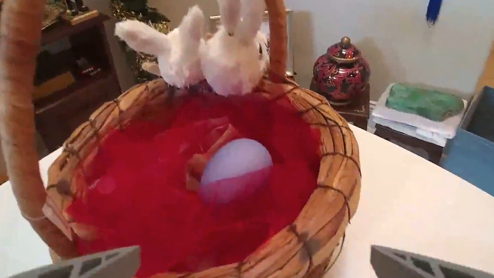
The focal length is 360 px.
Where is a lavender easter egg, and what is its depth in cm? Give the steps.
Position in the image: (237, 171)
Edge pixels: (199, 195), (267, 150)
Apparent span = √((267 − 199)² + (195 − 150)²) = 82 px
Actual span ≈ 5.2 cm
Distance = focal length × actual span ÷ apparent span = 360 × 5.2 ÷ 82 = 22.8 cm
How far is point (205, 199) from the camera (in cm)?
22.6
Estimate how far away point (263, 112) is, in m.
0.318
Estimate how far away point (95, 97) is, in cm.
113.9
